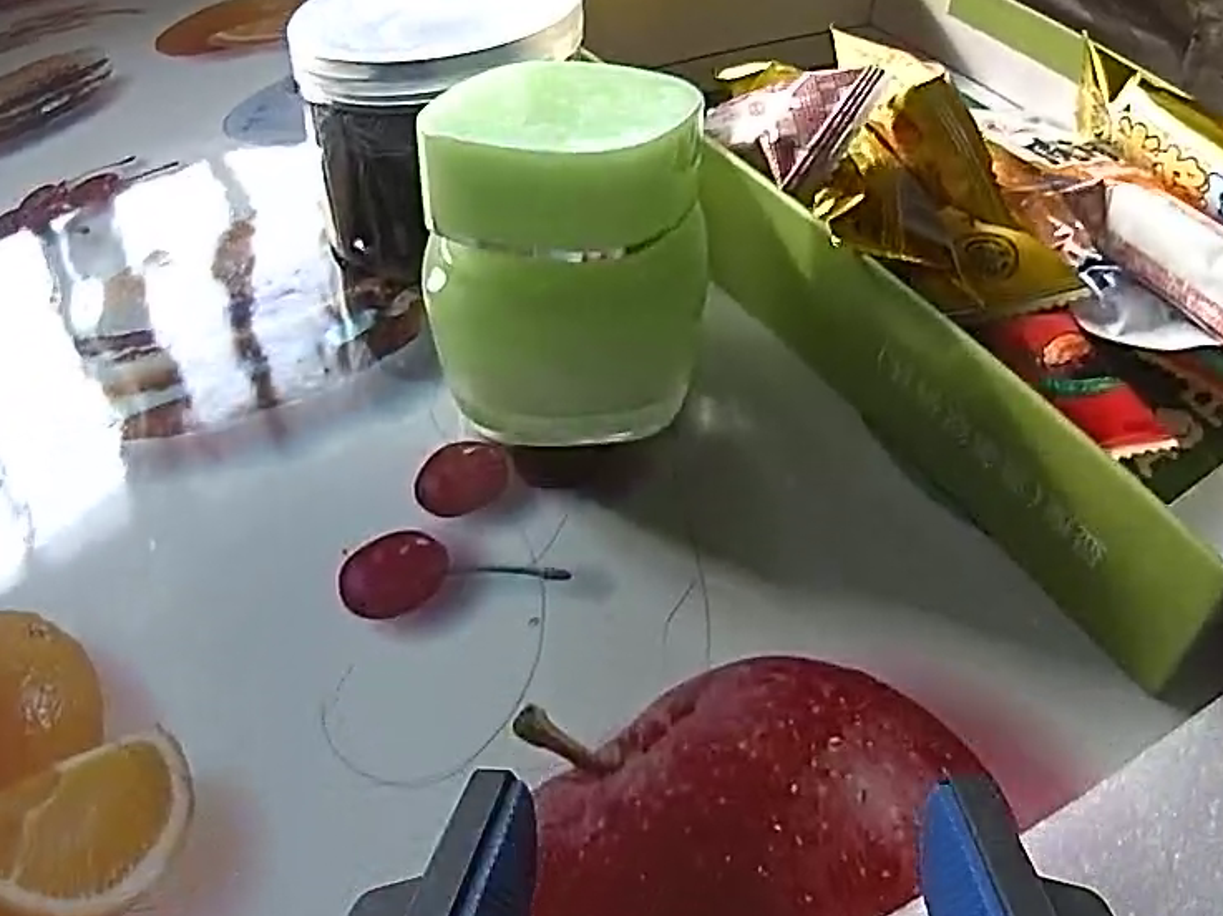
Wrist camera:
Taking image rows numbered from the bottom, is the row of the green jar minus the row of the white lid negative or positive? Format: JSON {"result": "negative"}
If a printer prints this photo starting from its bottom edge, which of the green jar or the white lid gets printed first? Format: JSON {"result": "the green jar"}
